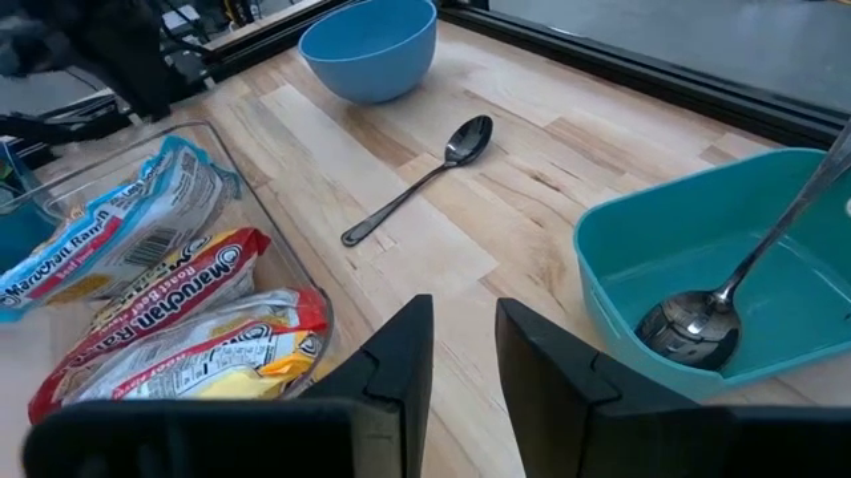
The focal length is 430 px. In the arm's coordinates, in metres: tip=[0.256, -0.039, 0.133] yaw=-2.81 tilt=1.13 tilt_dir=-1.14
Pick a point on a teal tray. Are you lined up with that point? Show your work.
Teal tray: at (624, 266)
Spot straight below the gripper: below the picture
Gap right in the picture ~ 0.088 m
Gap up in the picture ~ 0.115 m
Picture right, in the arm's axes = (cos(yaw), sin(yaw)) = (cos(-2.81), sin(-2.81)) = (-0.946, -0.326)
Picture up, in the arm's axes = (-sin(yaw), cos(yaw)) = (0.326, -0.946)
Move = gap right * picture right + gap up * picture up = 0.088 * (-0.946, -0.326) + 0.115 * (0.326, -0.946) = (-0.046, -0.137) m
Goal = tip + move = (0.256, -0.039) + (-0.046, -0.137) = (0.210, -0.176) m
Length of the move = sqrt((-0.046)**2 + (-0.137)**2) = 0.145 m
Lined up (within 0.02 m)? 0.145 >= 0.02, so no
